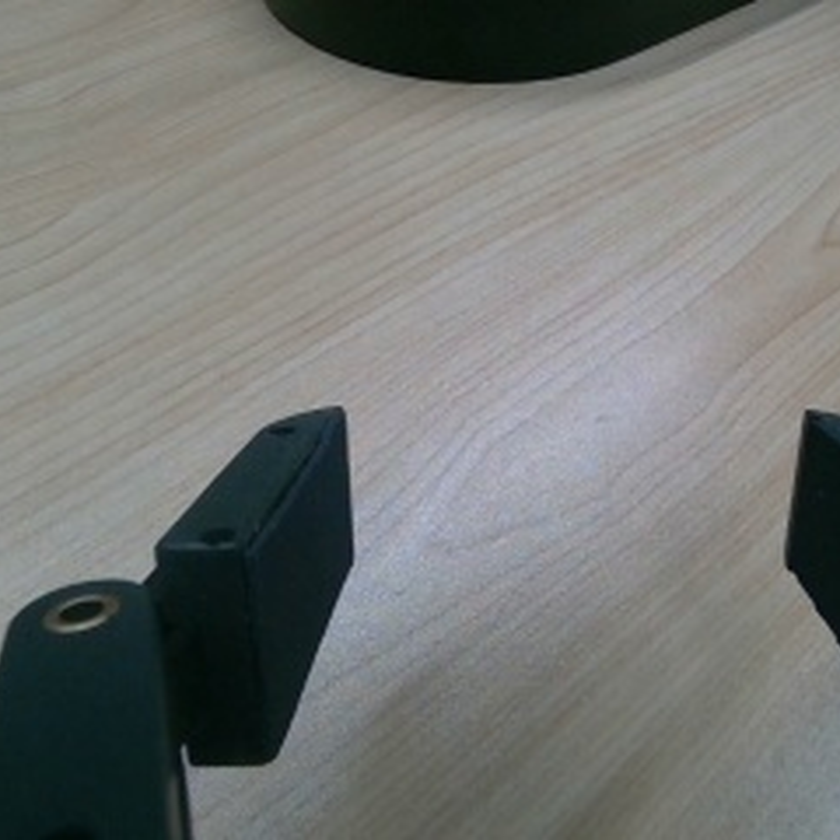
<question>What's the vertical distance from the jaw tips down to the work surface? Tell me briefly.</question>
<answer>The drop is 1.1 inches.</answer>
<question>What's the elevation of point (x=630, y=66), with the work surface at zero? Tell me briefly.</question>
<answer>It's 0.0 inches up.</answer>
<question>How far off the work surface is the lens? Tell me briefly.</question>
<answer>The camera is at 4.8 inches.</answer>
